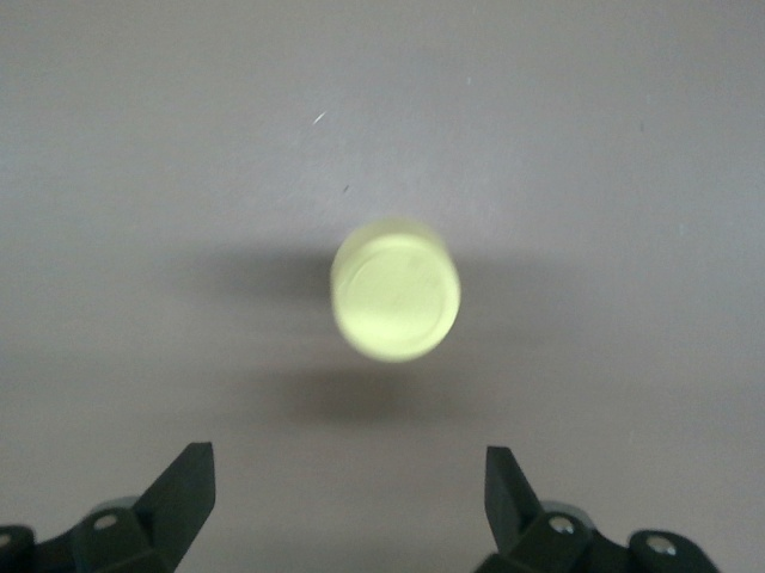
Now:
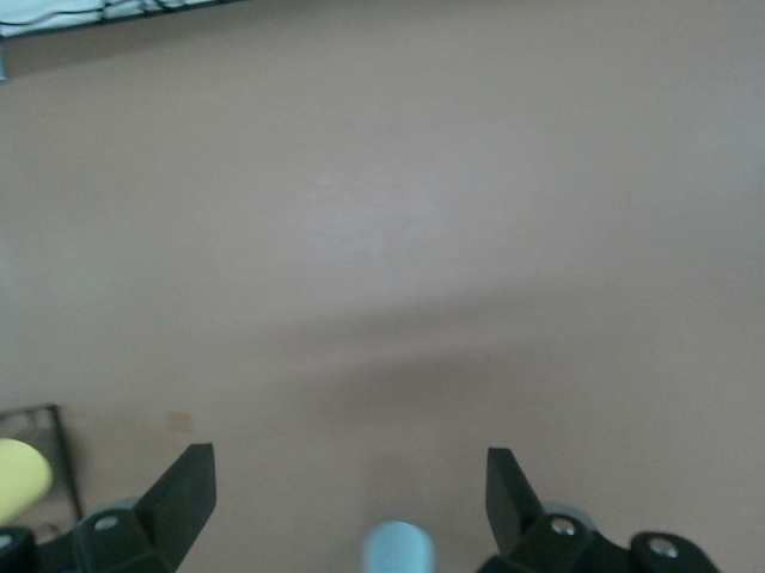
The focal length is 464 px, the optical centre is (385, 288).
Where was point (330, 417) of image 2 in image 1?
[228, 528]
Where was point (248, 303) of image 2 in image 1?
[125, 303]
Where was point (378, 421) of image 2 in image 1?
[308, 554]
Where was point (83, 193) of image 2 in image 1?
out of view
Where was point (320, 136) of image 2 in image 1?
[330, 31]
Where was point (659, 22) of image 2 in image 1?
out of view
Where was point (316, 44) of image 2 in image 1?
out of view
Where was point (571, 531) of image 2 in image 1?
on the gripper
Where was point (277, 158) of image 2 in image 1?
[240, 49]
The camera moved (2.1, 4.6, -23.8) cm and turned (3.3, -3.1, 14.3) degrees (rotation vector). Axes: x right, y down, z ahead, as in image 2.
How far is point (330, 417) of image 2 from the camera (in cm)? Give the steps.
Match in image 1: (228, 528)
Lens distortion: small
With the camera's turn undone = (228, 528) rotated by (-3.3, 3.1, -14.3) degrees = (319, 589)
Parallax in y = 589 - 417 = 172 px
Pixels from centre = 589 - 288 = 301 px
Depth = (focal length × move down - pixels from centre × move ahead) / parallax = (464 × 4.6 - 301 × (-23.8)) / 172 = (2134.4 - (-7163.8)) / 172 = 9298.2 / 172 = 54.1 cm
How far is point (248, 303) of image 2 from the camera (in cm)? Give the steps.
Match in image 1: (125, 303)
Lens distortion: small
With the camera's turn undone = (125, 303) rotated by (-3.3, 3.1, -14.3) degrees = (170, 388)
Parallax in y = 388 - 303 = 85 px
Pixels from centre = 388 - 288 = 100 px
Depth = (focal length × move down - pixels from centre × move ahead) / parallax = (464 × 4.6 - 100 × (-23.8)) / 85 = (2134.4 - (-2380)) / 85 = 4514.4 / 85 = 53.1 cm
